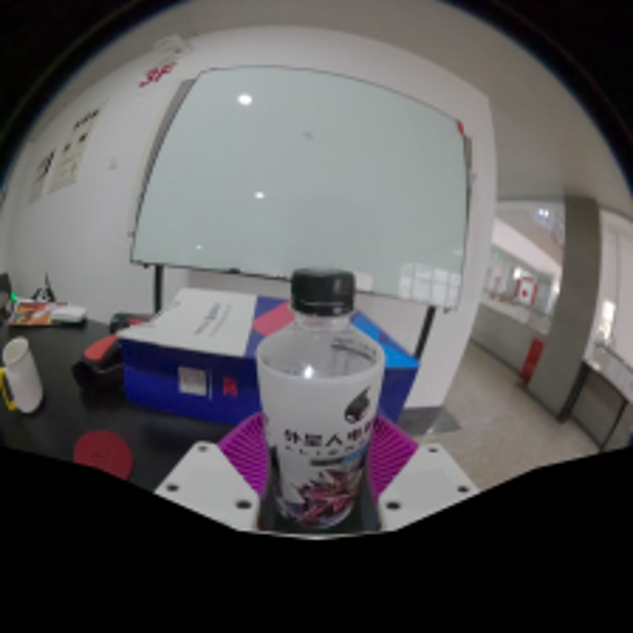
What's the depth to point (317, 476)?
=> about 0.106 metres
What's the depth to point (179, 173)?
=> about 0.636 metres
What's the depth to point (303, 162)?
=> about 0.692 metres
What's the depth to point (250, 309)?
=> about 0.468 metres
